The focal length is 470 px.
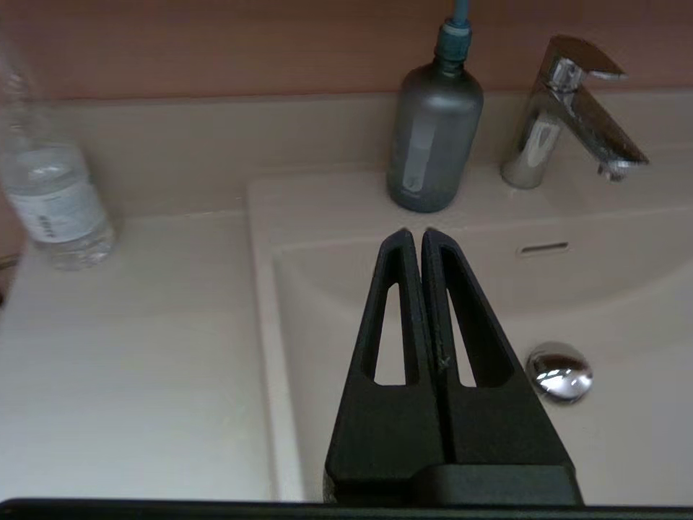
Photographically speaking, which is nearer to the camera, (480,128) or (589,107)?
(589,107)

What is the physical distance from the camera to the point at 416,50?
0.464 meters

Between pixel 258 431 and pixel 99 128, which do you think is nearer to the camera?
pixel 258 431

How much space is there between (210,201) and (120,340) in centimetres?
17.9

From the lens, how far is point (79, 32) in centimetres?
40.6

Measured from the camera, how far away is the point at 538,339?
537mm

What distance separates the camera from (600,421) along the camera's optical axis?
0.468 meters

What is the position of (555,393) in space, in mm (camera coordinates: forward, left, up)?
(480, -221, -142)

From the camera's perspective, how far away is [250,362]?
0.423m

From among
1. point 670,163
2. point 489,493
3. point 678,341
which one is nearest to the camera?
point 489,493

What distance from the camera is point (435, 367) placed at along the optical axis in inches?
3.45

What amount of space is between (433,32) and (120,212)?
37.7 cm

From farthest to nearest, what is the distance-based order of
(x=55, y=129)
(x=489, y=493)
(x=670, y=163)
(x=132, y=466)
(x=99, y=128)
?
(x=670, y=163) → (x=99, y=128) → (x=55, y=129) → (x=132, y=466) → (x=489, y=493)

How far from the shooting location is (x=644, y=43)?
496mm

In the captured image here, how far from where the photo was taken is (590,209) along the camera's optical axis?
508 millimetres

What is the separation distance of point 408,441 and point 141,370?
39.3cm

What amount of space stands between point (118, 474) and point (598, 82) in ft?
2.006

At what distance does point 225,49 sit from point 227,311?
243 millimetres

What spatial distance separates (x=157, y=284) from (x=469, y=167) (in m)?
0.366

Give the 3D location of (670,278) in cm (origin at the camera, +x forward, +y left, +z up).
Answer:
(55.3, -40.1, -2.3)

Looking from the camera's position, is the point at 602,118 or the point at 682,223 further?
the point at 682,223

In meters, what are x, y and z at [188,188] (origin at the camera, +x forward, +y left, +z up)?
(0.516, 0.170, 0.077)

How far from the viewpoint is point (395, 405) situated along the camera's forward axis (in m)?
0.079
